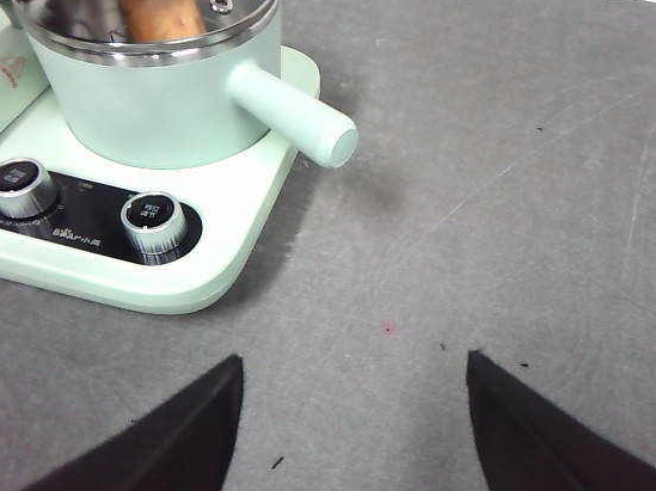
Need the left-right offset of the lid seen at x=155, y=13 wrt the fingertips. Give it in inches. Left: 4.7 inches.
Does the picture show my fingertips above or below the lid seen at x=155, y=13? Below.
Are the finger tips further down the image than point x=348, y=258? Yes.
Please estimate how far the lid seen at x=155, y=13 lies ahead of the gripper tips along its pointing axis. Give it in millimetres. Roughly 254 millimetres.
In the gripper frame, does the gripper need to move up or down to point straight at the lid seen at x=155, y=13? Up.
